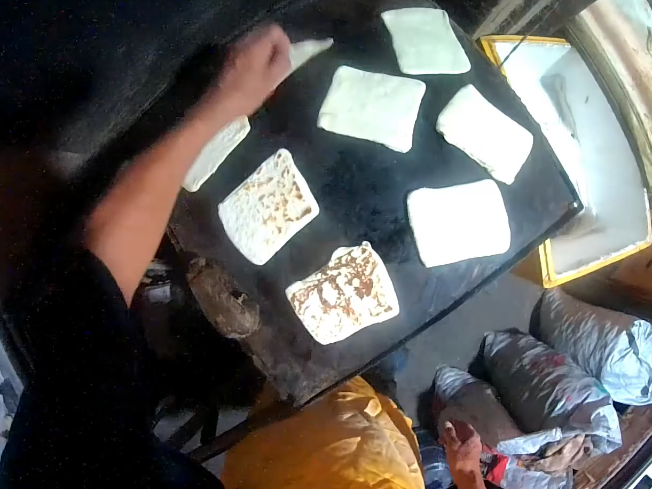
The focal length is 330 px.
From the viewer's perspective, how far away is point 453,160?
17.83 inches

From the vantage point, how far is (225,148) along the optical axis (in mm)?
491

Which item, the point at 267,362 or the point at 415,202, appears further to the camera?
the point at 267,362

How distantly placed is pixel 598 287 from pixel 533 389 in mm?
507

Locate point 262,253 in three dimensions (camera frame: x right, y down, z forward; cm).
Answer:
(-9.6, 1.2, 49.3)

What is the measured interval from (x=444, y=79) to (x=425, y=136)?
0.110 m

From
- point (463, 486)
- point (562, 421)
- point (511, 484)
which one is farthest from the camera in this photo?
point (511, 484)

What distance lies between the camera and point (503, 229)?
451 mm

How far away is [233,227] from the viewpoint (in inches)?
19.57

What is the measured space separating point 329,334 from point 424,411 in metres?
0.990

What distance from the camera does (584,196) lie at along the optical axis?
0.804 metres

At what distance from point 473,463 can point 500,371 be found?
0.702 m

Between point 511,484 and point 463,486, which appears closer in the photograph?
point 463,486

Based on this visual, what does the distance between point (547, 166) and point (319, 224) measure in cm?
39.3

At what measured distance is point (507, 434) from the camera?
0.737 meters

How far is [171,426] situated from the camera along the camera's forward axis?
0.819 metres

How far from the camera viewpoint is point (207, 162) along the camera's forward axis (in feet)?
1.642

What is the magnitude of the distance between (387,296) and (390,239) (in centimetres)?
8.5

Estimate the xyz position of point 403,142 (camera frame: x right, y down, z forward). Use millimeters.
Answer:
(110, -153, 459)

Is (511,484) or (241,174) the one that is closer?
(241,174)

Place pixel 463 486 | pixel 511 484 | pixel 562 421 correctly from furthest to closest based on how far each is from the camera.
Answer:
1. pixel 511 484
2. pixel 562 421
3. pixel 463 486

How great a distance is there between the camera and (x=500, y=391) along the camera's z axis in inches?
36.96

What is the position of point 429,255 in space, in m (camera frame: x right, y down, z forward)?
(0.150, 0.015, 0.460)
